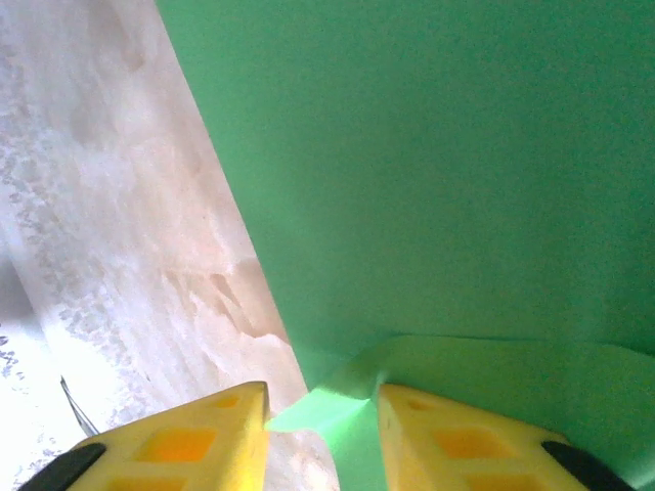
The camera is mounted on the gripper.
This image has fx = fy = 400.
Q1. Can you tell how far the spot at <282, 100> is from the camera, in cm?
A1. Looking through the camera, the spot at <282, 100> is about 8.2 cm away.

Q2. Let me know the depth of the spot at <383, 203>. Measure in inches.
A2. The camera is separated from the spot at <383, 203> by 2.9 in.

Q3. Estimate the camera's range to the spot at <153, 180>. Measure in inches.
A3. The camera is separated from the spot at <153, 180> by 5.4 in.

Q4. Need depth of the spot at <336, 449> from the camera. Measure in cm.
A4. Along the camera's viewing axis, the spot at <336, 449> is 9.8 cm out.

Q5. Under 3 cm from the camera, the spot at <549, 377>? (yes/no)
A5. no

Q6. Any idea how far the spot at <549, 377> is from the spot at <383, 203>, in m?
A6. The spot at <549, 377> and the spot at <383, 203> sit about 0.039 m from each other.

